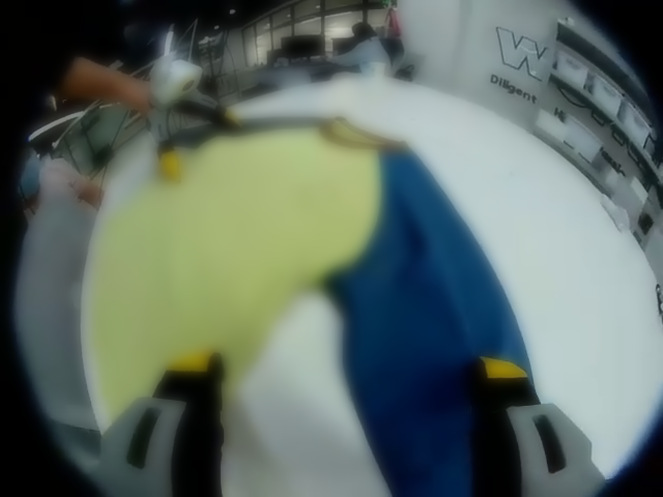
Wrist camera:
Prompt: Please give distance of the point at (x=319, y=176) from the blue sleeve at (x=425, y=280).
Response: 13.9cm

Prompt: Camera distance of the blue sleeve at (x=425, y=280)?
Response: 13.9cm

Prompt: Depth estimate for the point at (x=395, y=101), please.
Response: 41.9cm

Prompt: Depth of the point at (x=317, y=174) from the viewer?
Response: 20.7cm

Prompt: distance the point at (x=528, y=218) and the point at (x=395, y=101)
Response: 41.7cm

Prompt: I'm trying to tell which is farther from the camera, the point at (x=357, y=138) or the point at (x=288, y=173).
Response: the point at (x=357, y=138)

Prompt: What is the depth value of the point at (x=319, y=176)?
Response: 20.4cm

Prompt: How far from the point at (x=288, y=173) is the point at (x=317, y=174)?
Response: 3.1cm

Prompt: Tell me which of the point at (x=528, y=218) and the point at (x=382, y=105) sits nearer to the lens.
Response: the point at (x=528, y=218)

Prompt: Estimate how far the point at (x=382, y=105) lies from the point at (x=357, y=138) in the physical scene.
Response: 23.7cm

